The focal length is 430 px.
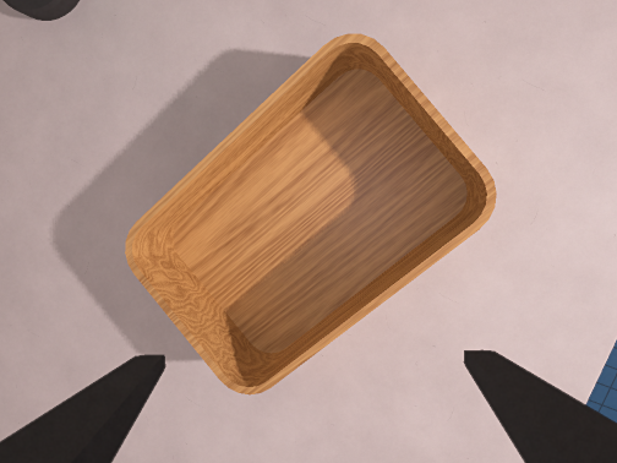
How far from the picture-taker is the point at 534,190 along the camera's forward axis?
0.359m

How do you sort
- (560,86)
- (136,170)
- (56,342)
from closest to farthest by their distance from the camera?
(560,86) < (136,170) < (56,342)

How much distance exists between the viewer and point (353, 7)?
368 millimetres

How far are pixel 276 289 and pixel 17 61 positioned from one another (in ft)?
1.117

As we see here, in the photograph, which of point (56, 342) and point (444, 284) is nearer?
point (444, 284)

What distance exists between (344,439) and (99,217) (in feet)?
1.055

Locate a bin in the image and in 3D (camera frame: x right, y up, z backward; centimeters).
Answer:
(309, 216), at (0.1, 1.4, -39.0)

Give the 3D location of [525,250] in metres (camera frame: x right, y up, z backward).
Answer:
(0.184, -0.016, -0.366)

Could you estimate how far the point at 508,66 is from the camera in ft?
1.157

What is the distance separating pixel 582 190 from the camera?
353 millimetres

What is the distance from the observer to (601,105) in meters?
0.344

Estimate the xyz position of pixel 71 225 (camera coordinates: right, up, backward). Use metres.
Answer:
(-0.239, 0.006, -0.435)

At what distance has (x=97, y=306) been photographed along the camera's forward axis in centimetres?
44.0

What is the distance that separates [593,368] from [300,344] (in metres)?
0.249

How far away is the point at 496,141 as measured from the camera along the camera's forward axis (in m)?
0.360

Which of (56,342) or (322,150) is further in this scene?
(56,342)

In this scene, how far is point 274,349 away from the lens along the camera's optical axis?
0.410m

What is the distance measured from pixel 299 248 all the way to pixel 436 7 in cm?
23.3
